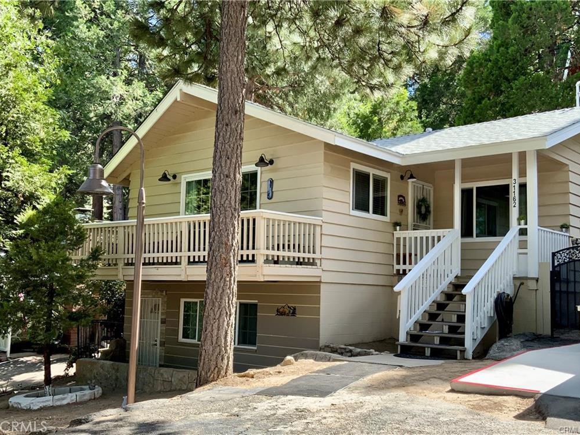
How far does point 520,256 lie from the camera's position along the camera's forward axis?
11959mm

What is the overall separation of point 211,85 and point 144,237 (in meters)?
3.34

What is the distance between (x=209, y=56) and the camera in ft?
40.5

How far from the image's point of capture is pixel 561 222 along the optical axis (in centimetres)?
1296

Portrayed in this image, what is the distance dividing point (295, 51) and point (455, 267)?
5482 millimetres

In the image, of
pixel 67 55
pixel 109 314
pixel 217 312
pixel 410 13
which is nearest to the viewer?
pixel 217 312

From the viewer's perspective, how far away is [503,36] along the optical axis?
2501 centimetres

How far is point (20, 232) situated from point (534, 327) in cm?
978

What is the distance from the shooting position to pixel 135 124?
25.6 meters

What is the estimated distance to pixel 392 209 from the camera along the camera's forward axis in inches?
537

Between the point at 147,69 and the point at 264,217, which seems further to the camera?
the point at 147,69

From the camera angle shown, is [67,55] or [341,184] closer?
[341,184]

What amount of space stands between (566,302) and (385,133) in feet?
57.3

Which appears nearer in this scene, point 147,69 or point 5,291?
point 5,291

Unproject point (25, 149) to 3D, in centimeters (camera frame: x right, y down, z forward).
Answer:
(-645, -166, 1552)

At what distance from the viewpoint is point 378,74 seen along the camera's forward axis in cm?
1229

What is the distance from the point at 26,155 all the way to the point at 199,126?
4542mm

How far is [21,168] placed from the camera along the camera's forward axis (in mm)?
14597

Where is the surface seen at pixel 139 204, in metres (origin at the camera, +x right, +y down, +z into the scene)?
(-2.24, -0.19, 9.49)

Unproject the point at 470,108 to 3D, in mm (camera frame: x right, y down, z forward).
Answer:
(7282, -4421, 25758)

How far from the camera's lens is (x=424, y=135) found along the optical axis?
52.5 feet

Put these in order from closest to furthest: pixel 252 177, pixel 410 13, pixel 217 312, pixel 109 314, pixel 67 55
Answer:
1. pixel 217 312
2. pixel 410 13
3. pixel 252 177
4. pixel 109 314
5. pixel 67 55

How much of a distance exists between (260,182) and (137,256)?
4.45m
